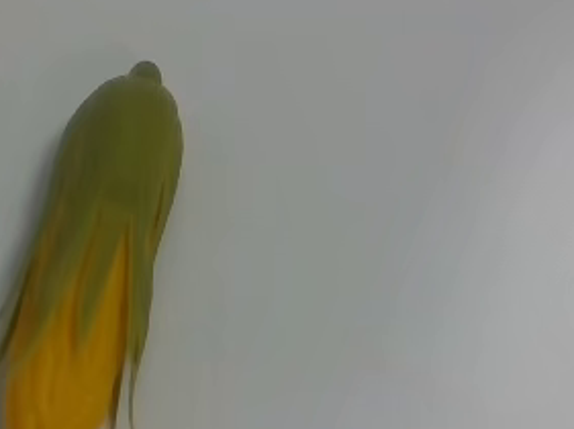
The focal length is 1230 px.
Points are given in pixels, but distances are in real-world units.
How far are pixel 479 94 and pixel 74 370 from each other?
0.251 meters

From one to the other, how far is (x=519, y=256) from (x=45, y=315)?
200mm

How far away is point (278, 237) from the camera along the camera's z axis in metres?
0.497

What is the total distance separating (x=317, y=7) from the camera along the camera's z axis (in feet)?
1.958

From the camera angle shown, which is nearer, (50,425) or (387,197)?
(50,425)

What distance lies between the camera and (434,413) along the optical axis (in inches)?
17.68

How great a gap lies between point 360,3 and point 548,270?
17.5 cm

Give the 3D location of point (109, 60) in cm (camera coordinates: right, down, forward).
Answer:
(-8.0, -6.9, 55.5)

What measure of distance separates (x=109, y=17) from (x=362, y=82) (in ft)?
0.399

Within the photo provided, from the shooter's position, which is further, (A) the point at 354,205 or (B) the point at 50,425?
(A) the point at 354,205

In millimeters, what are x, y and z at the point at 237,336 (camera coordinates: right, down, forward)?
(-18, 46, 463)

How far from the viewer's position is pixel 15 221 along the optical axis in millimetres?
486

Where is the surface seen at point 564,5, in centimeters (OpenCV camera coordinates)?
(13.5, -10.2, 61.8)

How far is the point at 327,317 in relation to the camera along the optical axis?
0.473 m

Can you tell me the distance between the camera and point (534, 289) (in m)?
0.494

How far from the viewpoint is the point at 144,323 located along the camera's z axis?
1.436 ft

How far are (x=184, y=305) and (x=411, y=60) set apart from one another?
180 millimetres

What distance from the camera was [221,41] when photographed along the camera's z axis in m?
0.572

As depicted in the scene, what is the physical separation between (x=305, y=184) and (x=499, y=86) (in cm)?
11.4

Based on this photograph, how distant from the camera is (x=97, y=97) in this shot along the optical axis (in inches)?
19.45
